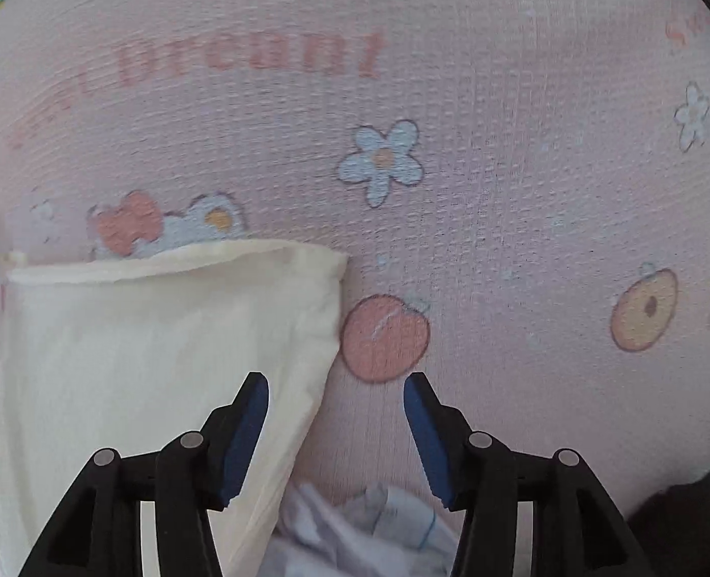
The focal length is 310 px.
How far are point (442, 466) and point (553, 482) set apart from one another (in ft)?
0.097

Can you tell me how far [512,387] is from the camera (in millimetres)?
167

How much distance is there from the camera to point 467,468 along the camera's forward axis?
63 mm

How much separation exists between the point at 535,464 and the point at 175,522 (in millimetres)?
81

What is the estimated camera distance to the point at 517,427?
171 mm

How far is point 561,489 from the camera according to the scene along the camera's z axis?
0.050 m

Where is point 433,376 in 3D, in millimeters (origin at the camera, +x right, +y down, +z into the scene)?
(44, 48, 166)

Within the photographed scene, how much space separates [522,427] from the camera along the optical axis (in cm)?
17.0

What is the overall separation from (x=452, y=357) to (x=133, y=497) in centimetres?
15.7

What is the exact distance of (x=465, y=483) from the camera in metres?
0.058

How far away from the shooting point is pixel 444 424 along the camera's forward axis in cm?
7.8

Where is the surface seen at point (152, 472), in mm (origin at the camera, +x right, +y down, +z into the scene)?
(-46, 43, 52)

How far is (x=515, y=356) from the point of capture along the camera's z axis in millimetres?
164

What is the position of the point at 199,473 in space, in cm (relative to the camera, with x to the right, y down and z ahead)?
(-3.5, 4.2, 5.6)

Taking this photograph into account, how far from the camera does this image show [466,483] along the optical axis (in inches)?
2.30
